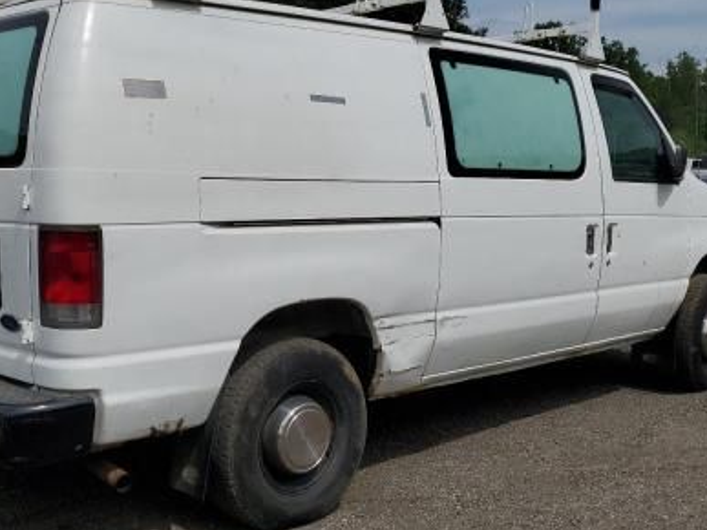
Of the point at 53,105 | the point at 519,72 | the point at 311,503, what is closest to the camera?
the point at 53,105

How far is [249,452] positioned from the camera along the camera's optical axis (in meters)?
3.98

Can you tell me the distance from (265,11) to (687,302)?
4.03 meters

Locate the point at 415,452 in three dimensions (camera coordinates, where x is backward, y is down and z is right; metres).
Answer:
(-5.50, 1.05, 0.34)

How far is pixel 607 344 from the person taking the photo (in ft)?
20.5

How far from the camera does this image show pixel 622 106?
6.26m

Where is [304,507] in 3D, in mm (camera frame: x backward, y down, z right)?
(-4260, 1056, -217)

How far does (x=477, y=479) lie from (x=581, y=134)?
2129 millimetres

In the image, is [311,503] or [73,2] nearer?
[73,2]

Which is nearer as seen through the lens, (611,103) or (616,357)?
(611,103)

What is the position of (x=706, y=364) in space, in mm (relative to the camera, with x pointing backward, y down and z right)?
(-7096, 701, 2477)

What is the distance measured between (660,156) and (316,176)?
3114 mm

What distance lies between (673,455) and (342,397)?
223 centimetres

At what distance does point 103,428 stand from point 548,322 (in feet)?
9.45

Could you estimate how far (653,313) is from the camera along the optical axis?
6.54 m

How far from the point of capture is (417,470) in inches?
204

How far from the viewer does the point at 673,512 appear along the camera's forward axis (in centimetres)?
466

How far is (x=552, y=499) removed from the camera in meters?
4.80

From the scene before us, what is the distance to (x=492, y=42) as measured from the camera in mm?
5317

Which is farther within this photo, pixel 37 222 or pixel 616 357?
pixel 616 357

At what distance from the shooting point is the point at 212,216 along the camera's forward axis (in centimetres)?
379

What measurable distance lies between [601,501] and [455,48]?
2360 millimetres

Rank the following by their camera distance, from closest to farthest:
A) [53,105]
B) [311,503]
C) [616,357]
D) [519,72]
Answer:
[53,105] → [311,503] → [519,72] → [616,357]
